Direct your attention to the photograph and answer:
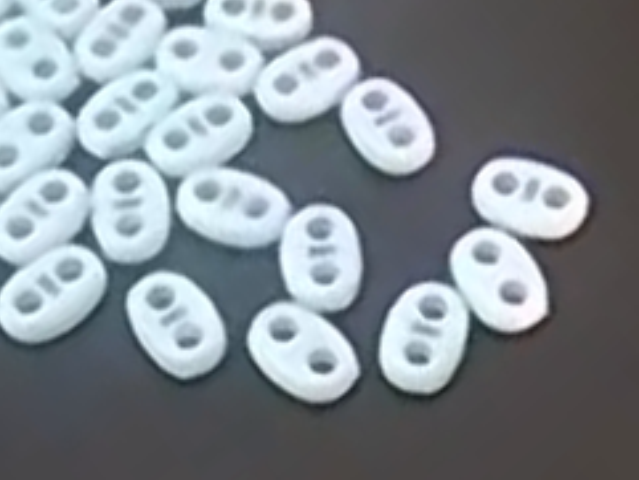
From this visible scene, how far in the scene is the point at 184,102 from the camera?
0.376m

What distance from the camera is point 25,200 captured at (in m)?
0.364

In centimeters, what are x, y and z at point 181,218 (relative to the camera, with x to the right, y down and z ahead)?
(-2.7, -0.4, 36.2)

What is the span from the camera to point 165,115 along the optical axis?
0.374 meters

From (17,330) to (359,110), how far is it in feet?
0.268

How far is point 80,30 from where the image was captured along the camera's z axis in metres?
0.386

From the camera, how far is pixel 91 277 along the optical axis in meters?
0.356

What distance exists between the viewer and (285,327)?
13.68 inches

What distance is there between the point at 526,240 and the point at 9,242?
0.329 ft

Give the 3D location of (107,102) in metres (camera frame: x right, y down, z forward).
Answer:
(-0.043, -0.028, 0.375)

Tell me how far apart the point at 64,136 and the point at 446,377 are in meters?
0.092

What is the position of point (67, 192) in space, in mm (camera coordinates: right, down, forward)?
(-49, -9, 365)

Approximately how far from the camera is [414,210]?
1.187ft

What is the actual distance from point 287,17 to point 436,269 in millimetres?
68

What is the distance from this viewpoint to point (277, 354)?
0.345m

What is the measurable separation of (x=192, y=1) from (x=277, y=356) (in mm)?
86

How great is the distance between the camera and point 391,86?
377 millimetres

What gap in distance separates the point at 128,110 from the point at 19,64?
0.083 feet
